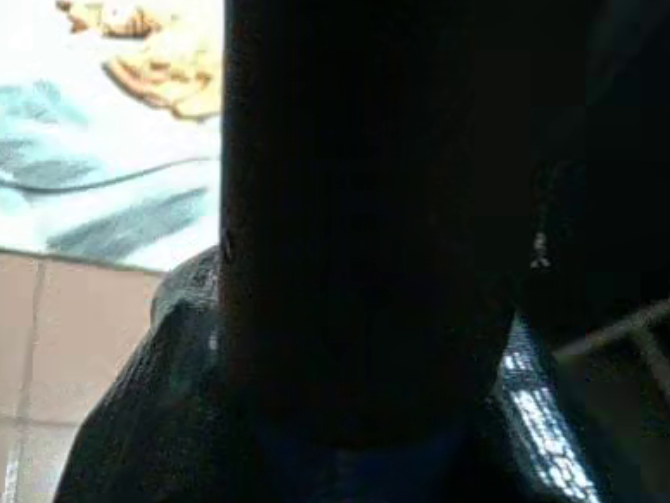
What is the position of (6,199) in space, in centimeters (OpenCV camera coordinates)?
(-53.7, -8.5, 108.9)

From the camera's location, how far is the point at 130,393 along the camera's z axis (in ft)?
0.20

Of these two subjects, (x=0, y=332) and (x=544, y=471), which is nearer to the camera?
(x=544, y=471)

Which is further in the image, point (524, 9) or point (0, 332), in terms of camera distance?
point (0, 332)

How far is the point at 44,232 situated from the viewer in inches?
42.47

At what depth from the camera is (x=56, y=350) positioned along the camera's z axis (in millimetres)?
952

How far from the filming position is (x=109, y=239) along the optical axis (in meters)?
1.12

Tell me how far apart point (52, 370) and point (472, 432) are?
96.7cm

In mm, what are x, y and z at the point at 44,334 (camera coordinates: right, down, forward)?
(-414, 118, 960)

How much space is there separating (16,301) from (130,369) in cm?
101.5

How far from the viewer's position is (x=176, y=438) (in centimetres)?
5.7

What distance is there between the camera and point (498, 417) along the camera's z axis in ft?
0.21

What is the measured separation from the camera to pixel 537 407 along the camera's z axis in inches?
2.50

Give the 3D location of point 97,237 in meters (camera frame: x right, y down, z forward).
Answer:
(-0.391, -0.023, 1.117)

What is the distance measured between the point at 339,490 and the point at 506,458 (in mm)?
14

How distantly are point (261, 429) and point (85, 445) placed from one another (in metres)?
0.01

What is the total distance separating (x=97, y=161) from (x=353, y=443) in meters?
1.26

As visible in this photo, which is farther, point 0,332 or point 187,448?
point 0,332

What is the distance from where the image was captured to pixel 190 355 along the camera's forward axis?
0.208ft

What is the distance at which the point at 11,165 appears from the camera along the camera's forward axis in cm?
114.3
